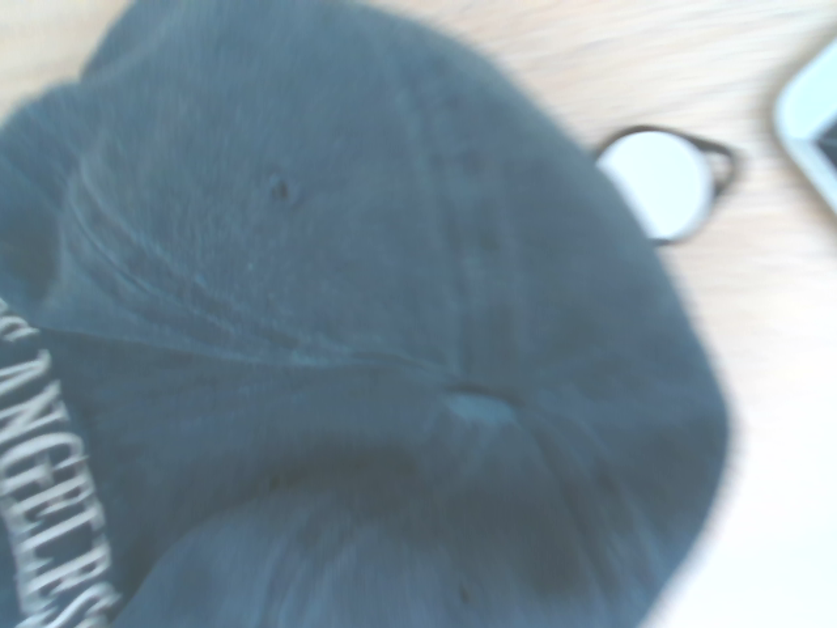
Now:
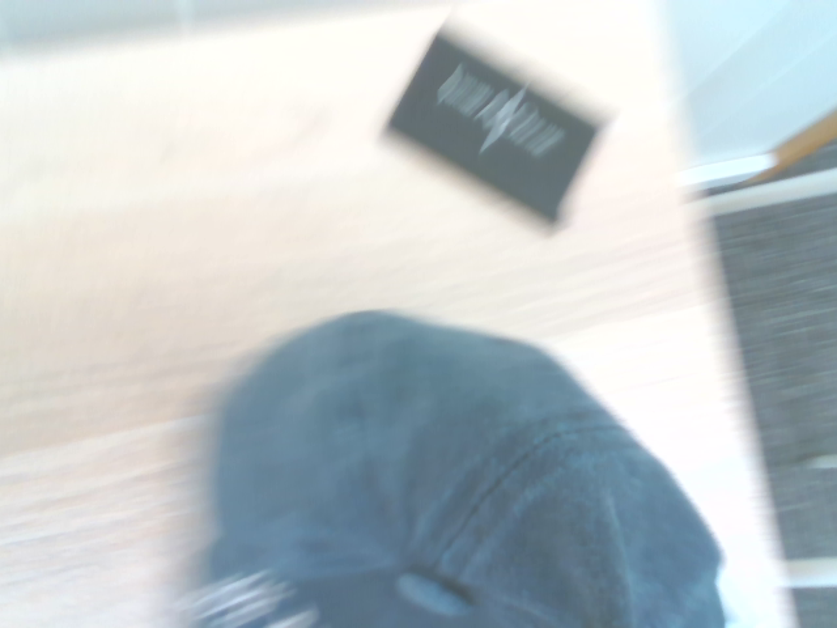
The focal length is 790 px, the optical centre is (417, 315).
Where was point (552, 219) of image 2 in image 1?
out of view
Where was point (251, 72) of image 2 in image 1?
out of view
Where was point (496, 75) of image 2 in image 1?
out of view
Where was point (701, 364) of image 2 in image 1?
out of view
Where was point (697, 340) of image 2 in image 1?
out of view
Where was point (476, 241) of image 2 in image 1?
out of view
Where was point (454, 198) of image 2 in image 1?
out of view
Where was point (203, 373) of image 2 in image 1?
out of view
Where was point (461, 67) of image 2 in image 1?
out of view
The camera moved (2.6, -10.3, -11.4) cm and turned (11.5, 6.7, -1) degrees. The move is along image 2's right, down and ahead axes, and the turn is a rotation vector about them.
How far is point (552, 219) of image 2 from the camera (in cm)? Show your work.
Same point in image 1: out of view, so can't triangulate
Estimated depth ≈ 40.6 cm
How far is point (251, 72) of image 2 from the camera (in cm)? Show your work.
Same point in image 1: out of view, so can't triangulate
Estimated depth ≈ 39.5 cm
